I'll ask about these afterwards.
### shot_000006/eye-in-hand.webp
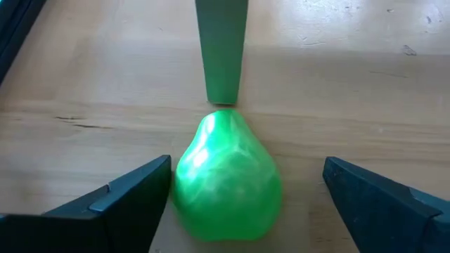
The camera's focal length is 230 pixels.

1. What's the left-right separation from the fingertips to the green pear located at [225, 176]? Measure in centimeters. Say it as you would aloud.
One centimetre to the left
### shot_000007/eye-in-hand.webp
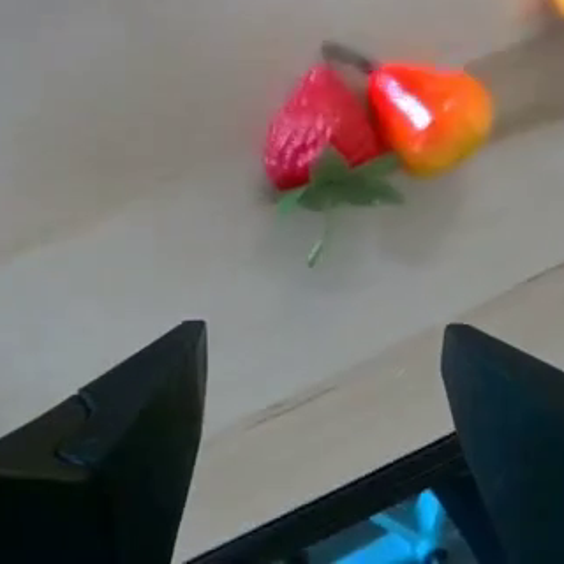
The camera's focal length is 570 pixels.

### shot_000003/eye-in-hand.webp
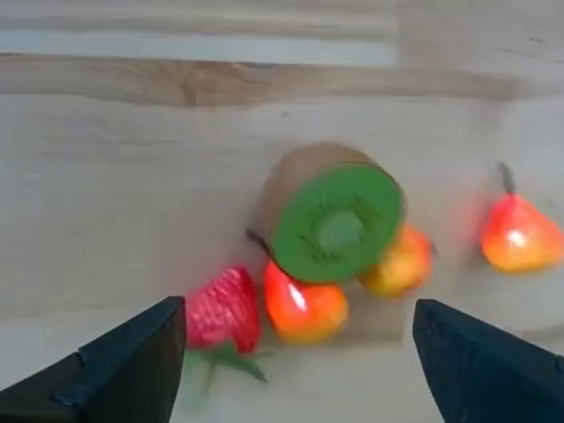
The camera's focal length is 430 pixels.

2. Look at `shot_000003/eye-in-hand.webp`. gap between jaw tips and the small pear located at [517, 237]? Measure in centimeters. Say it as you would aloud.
Thirteen centimetres
